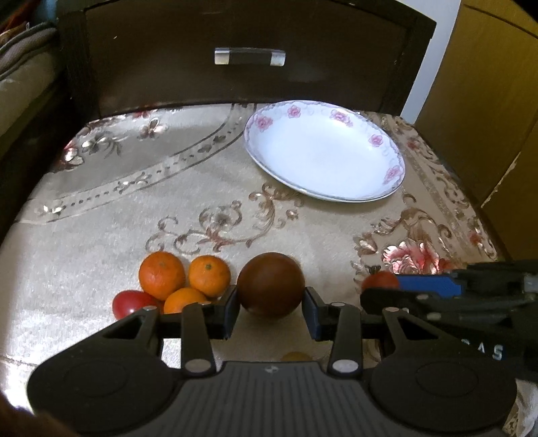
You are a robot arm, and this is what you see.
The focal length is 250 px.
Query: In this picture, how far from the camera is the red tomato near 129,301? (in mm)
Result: 139 millimeters
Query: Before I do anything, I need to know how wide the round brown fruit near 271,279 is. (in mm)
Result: 37 millimeters
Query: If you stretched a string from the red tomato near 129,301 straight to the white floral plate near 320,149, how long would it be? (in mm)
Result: 252 millimeters
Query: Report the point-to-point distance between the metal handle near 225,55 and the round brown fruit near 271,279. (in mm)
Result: 277 millimeters
